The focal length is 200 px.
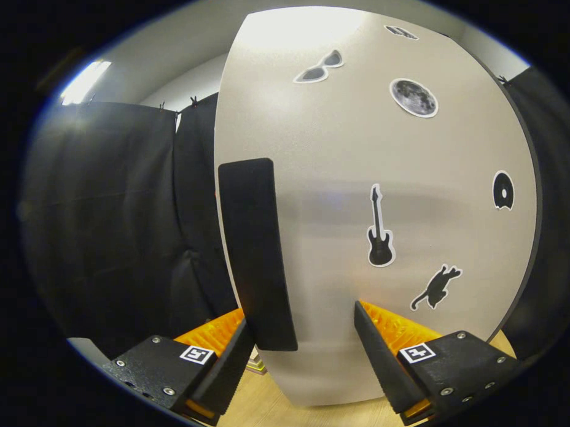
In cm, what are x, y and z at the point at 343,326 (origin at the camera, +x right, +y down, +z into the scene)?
(4.4, 10.3, 13.1)

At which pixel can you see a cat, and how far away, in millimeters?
(437, 287), 116 millimeters

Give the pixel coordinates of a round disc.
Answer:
[503, 190]

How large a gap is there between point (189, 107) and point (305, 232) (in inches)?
49.98

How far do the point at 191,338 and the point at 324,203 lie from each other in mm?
128

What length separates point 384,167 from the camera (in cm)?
12.4

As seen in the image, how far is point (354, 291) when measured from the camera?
0.426ft

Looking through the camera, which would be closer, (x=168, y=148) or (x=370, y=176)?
(x=370, y=176)

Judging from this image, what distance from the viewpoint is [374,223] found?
127mm

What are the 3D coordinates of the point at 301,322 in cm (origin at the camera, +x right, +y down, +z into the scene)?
(1.1, 9.8, 13.7)

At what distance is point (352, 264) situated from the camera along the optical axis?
0.130 m

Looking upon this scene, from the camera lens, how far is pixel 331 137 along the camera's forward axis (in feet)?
0.428

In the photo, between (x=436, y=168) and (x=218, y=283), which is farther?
(x=218, y=283)

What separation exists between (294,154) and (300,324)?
0.149 metres

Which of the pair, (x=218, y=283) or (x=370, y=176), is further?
(x=218, y=283)

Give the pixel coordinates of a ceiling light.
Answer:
(84, 81)

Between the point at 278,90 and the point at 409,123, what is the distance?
10.8 centimetres

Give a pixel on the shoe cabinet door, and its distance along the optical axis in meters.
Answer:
[376, 196], 0.126 meters

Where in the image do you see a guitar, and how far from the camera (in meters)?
(380, 230), 0.126 meters

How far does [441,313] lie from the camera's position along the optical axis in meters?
0.114

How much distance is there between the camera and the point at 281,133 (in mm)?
136

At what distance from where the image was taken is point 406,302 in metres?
0.122

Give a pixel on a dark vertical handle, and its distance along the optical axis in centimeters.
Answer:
(256, 251), 10.7 centimeters
